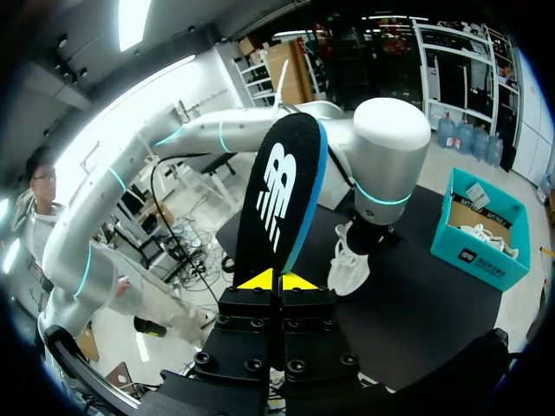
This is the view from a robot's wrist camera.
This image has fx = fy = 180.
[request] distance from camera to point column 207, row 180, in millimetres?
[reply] roughly 2746 millimetres
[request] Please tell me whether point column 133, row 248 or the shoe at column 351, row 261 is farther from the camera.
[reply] point column 133, row 248
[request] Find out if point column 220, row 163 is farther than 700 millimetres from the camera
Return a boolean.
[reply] true
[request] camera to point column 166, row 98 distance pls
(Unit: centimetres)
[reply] roughly 329.2 centimetres
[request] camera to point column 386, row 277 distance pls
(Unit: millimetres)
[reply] roughly 447 millimetres
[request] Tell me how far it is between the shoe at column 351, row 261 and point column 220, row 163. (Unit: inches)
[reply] roughly 57.2 inches
